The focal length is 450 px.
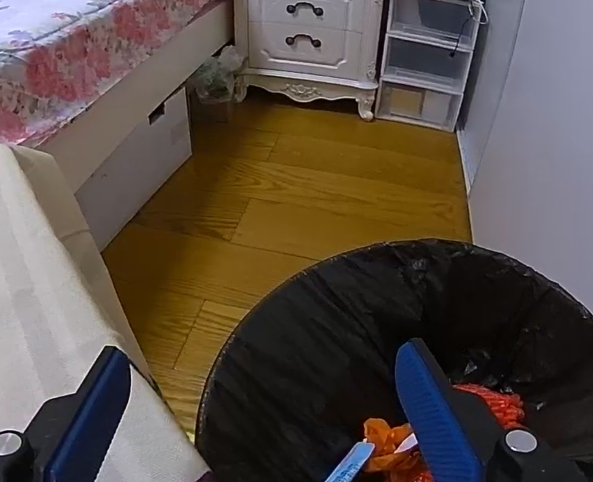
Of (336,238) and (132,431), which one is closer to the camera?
(132,431)

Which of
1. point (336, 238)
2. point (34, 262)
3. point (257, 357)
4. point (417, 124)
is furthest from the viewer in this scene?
point (417, 124)

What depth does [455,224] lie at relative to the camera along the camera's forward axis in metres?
1.214

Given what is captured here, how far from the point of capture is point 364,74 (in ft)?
4.923

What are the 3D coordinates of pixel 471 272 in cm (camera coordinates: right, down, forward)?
(12.9, 2.3, 31.2)

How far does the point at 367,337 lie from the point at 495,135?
0.973 meters

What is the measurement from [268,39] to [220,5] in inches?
8.46

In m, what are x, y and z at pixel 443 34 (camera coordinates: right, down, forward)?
(0.520, -0.709, 1.378)

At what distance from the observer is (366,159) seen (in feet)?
4.649

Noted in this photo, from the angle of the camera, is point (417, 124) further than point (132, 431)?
Yes

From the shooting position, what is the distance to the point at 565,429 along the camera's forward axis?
24.9 centimetres

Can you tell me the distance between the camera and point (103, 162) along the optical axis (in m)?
0.945

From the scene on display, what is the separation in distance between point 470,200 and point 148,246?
35.74 inches

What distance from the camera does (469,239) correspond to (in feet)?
3.809

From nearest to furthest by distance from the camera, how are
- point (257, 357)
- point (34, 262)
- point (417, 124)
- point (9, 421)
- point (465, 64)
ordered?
point (9, 421) → point (34, 262) → point (257, 357) → point (465, 64) → point (417, 124)

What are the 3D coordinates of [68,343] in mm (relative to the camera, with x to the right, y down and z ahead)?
(-92, 42, 161)

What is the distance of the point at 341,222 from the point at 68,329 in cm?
105.0

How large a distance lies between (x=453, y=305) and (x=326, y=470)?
5.96 inches

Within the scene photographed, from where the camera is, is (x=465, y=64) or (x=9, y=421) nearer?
(x=9, y=421)

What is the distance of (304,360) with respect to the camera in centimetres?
27.6

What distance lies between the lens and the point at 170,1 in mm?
1007

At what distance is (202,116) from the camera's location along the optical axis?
4.933 feet

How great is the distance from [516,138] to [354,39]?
2.445ft
